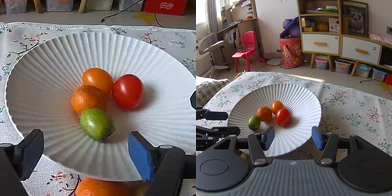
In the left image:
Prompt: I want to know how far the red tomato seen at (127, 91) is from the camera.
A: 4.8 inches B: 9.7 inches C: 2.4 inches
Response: B: 9.7 inches

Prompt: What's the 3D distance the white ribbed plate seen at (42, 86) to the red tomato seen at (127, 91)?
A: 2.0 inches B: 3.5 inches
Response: B: 3.5 inches

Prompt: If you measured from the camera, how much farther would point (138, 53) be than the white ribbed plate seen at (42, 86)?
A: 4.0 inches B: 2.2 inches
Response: B: 2.2 inches

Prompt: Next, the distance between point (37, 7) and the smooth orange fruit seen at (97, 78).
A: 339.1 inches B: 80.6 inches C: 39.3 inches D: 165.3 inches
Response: C: 39.3 inches

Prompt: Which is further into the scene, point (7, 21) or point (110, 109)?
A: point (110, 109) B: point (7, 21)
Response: B: point (7, 21)

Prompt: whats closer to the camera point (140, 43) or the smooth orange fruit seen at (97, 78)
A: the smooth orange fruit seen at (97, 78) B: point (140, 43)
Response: A: the smooth orange fruit seen at (97, 78)

